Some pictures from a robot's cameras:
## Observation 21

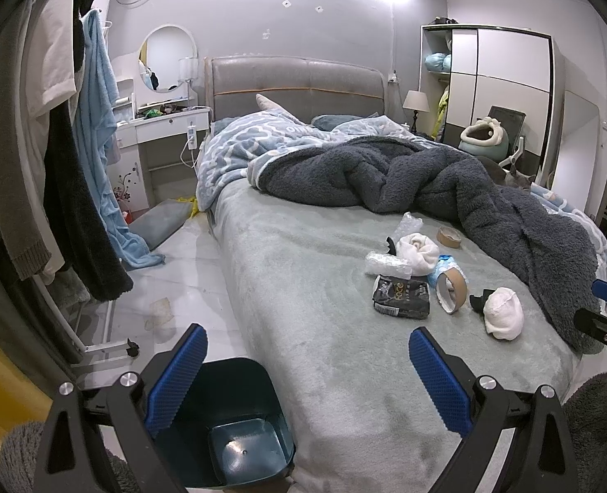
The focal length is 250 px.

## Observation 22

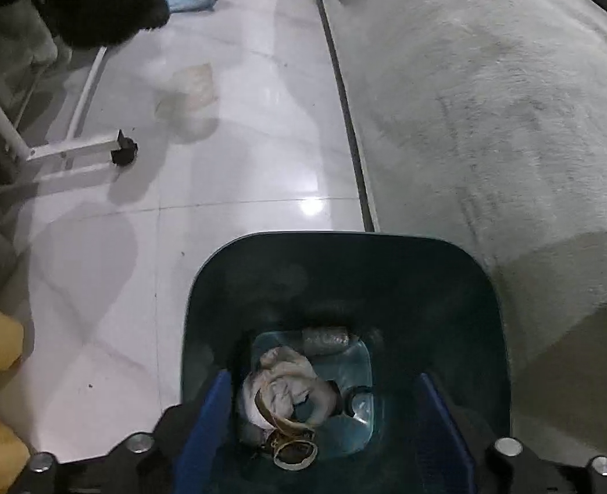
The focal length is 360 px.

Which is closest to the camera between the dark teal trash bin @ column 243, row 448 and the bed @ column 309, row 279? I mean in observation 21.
the bed

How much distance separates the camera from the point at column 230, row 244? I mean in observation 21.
0.581 metres

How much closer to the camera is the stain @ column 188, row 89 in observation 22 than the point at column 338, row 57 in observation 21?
1.065 metres

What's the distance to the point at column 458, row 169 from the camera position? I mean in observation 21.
0.437 metres

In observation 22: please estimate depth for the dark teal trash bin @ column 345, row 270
0.297 metres

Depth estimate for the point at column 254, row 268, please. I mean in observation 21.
0.422 metres

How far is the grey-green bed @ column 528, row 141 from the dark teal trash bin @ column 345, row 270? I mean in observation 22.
0.178 metres

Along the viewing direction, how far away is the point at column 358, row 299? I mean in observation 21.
0.313 metres

